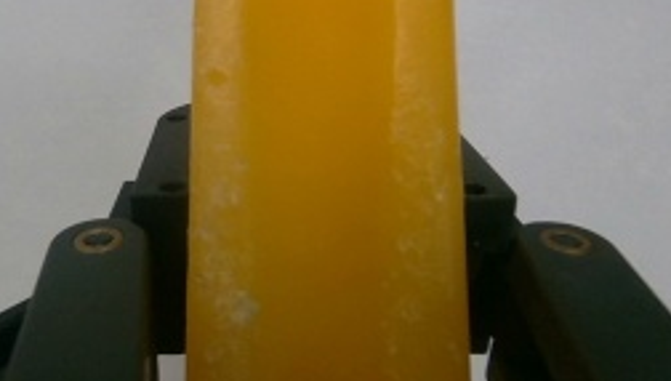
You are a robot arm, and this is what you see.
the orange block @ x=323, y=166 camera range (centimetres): 7.3
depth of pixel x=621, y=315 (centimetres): 6.9
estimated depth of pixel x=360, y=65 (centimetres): 7.5
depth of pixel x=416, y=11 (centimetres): 7.7
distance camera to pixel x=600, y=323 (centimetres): 6.7
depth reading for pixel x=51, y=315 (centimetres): 6.1
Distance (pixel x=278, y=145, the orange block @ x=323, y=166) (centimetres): 0.6
